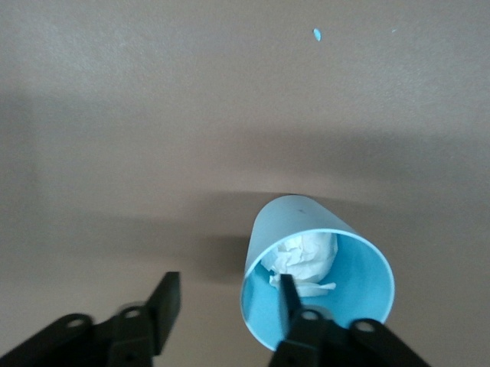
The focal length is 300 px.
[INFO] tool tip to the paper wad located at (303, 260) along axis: 0.029 m
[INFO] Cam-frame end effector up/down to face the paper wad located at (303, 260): up
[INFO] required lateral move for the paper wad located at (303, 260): right
